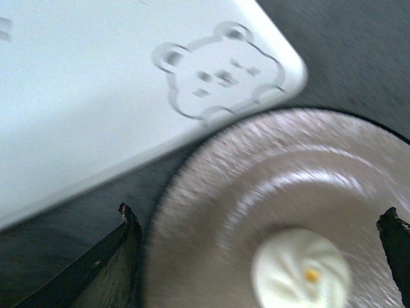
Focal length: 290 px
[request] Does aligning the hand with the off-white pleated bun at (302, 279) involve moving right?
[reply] yes
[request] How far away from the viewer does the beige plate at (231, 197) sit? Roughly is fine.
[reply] 20 centimeters
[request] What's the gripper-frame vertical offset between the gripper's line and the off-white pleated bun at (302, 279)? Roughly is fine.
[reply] 8 centimeters down
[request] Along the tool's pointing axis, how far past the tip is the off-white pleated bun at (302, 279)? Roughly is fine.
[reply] 4 centimeters
